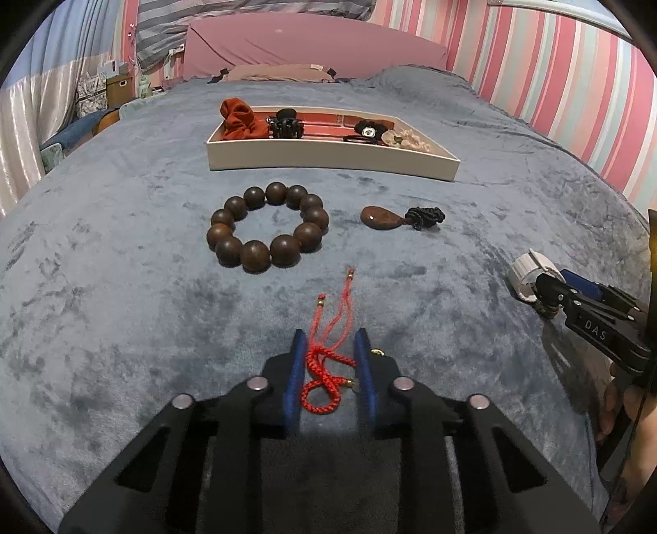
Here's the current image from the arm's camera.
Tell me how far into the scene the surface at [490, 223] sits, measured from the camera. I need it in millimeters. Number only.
255
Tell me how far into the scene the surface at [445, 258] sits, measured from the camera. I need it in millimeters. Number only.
188
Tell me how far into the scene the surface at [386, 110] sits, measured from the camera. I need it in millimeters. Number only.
694
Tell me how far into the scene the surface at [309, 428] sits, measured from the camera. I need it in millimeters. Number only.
95
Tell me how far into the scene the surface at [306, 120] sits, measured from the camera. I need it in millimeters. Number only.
432
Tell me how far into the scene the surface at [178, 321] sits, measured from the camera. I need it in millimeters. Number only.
122
